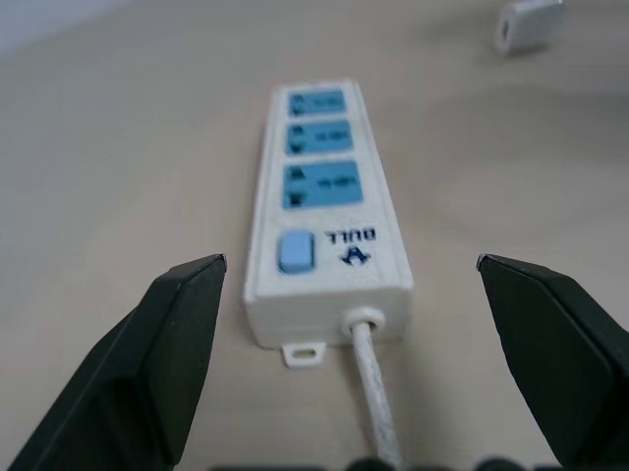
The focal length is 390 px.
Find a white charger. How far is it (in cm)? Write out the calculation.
Location: (531, 25)
Opposite edges: (496, 27), (555, 27)
Span in pixels = 555 - 496 = 59 px
Physical span ≈ 4.7 cm
Depth = focal length · physical span / span in pixels = 390 · 4.7 / 59 = 31.1 cm
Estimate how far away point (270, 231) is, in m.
0.154
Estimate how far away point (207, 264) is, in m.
0.091
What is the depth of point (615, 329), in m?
0.065
